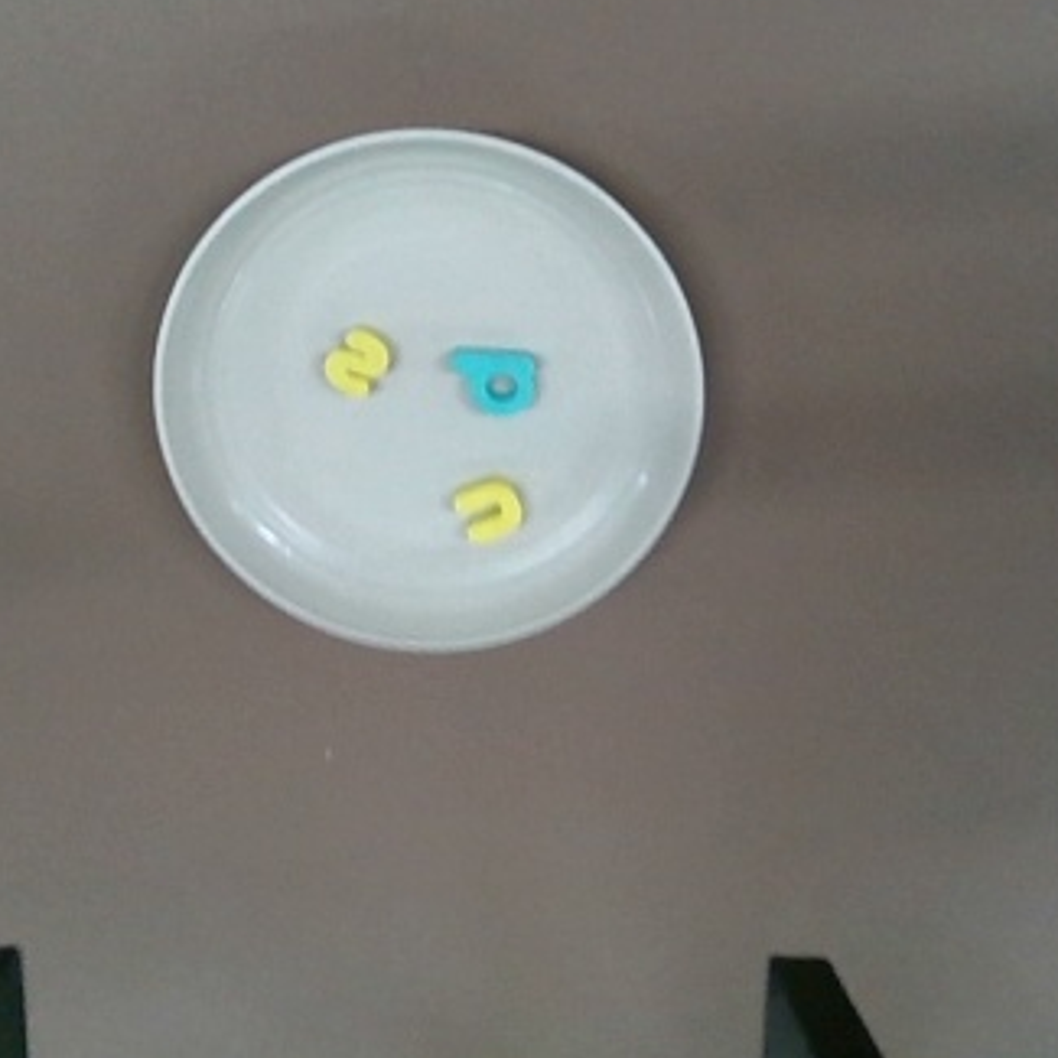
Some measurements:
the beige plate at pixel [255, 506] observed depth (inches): 19.2
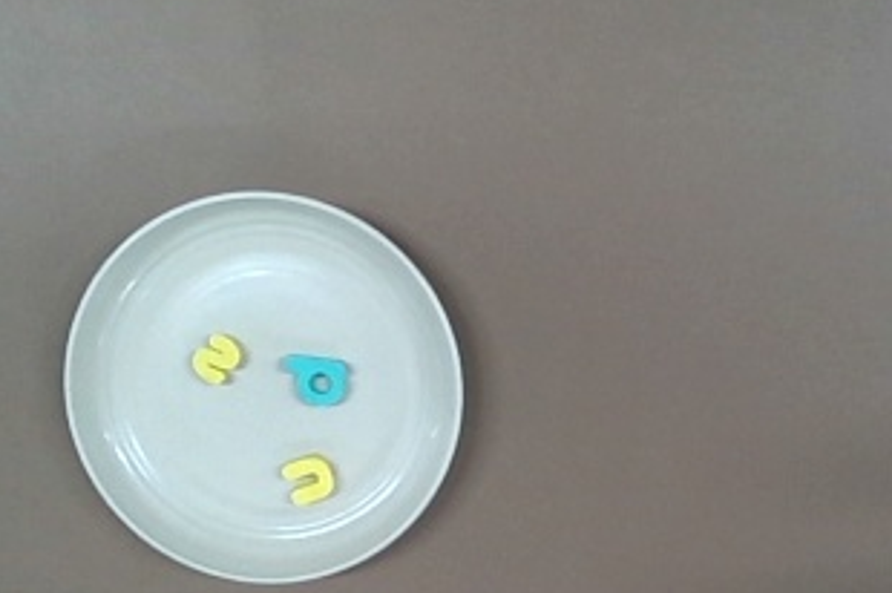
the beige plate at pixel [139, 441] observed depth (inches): 22.6
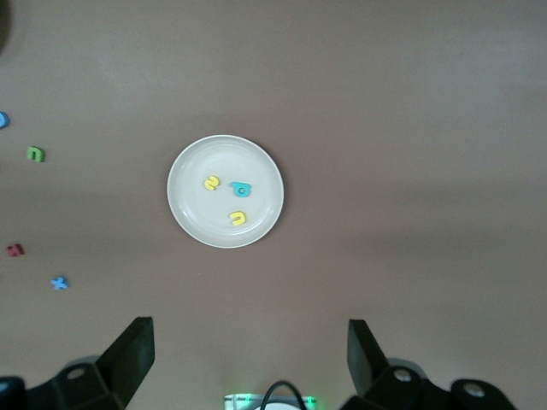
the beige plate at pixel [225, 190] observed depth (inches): 22.9
